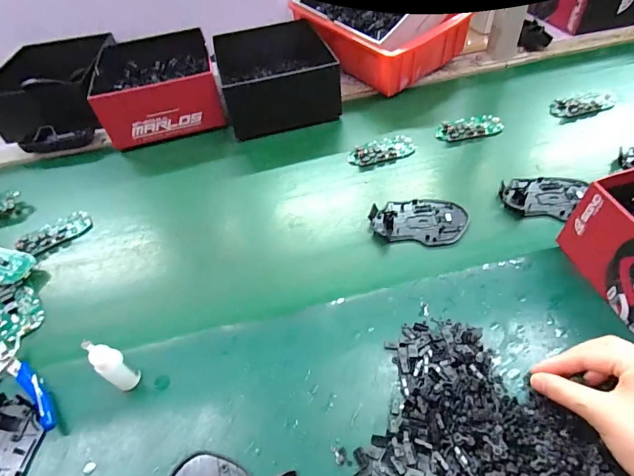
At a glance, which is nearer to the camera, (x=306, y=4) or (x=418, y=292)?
(x=418, y=292)

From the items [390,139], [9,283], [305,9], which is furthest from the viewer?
[305,9]

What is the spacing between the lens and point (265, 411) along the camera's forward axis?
13.15 inches

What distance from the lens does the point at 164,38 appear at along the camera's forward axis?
756 mm

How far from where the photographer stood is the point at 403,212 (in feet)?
1.558

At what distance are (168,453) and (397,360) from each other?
21.1 centimetres

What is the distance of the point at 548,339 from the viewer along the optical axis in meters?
0.352

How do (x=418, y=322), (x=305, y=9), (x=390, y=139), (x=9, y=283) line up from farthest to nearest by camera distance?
(x=305, y=9) > (x=390, y=139) > (x=9, y=283) > (x=418, y=322)

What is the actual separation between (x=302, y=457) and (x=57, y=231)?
0.436 meters

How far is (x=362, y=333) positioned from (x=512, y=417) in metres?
0.140

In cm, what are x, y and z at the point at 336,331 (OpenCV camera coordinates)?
(2.0, 9.4, 38.0)

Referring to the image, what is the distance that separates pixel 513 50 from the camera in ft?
2.253

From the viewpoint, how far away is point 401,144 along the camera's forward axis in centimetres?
56.4

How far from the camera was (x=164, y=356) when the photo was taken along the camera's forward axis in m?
0.371

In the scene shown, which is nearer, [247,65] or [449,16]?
[449,16]

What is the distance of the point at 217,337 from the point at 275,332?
0.057 m

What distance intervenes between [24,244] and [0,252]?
0.026 m

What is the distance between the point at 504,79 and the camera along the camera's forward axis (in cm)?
71.2

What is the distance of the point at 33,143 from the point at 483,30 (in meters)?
0.866

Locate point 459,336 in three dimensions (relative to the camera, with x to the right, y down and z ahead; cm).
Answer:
(13.3, 9.2, 35.2)

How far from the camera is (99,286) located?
442 millimetres

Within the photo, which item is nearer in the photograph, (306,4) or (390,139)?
(390,139)

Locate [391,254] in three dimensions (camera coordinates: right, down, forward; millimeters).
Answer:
(88, 19, 444)
